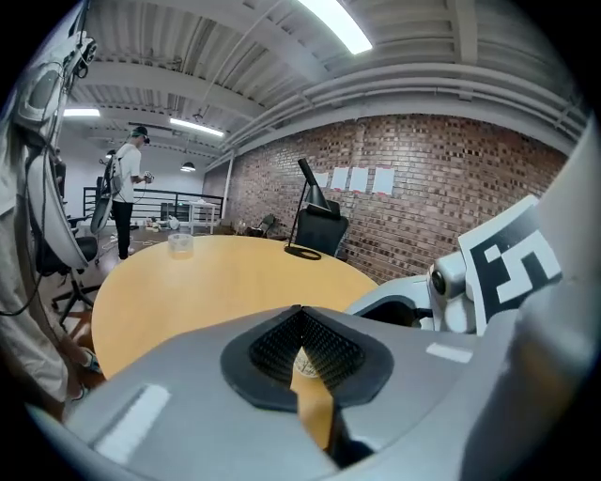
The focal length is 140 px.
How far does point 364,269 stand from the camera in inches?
60.44

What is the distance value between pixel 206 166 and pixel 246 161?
2789mm

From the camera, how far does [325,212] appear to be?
1.392 meters

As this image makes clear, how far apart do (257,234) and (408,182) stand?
7.718 feet

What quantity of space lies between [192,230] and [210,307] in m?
4.073

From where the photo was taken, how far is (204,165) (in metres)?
4.745

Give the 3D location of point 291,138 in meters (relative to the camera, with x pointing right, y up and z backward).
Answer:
(-0.159, 1.890, -2.355)

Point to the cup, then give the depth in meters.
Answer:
[302,362], 0.180 meters

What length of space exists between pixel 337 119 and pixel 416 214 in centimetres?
172.1

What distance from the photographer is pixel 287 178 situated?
242.6 centimetres

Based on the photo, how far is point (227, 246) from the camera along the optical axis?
26.96 inches

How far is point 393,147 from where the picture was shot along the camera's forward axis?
1251 mm

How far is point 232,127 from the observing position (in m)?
3.063

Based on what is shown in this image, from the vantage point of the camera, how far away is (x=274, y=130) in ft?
8.762

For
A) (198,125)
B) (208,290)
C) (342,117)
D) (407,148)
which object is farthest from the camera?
(198,125)

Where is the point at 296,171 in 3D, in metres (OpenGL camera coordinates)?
(-0.064, 1.142, -2.280)

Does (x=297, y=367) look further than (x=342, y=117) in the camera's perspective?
No

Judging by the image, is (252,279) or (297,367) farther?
(252,279)
